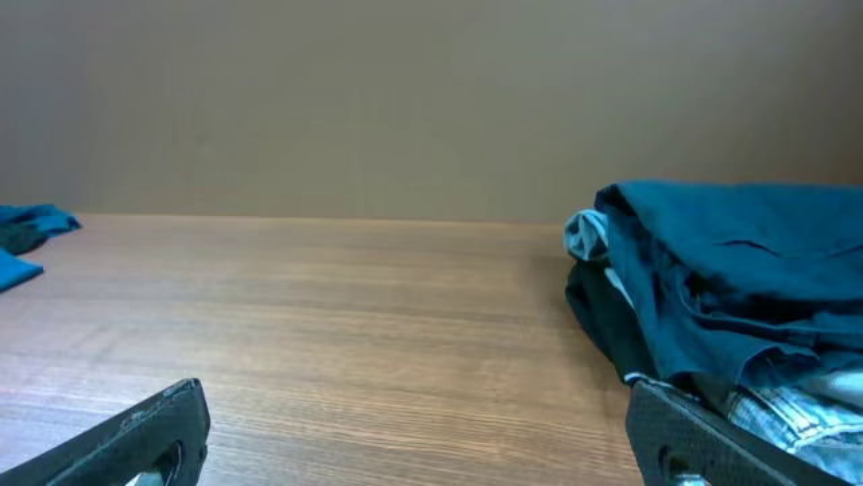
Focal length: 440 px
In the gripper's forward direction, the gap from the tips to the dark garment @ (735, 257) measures 20.2 cm.
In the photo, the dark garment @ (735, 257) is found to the right of the gripper.
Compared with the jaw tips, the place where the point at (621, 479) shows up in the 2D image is lower.
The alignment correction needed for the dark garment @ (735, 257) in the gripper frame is 21.5 cm right and 6.5 cm down.
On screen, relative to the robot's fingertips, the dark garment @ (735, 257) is higher.
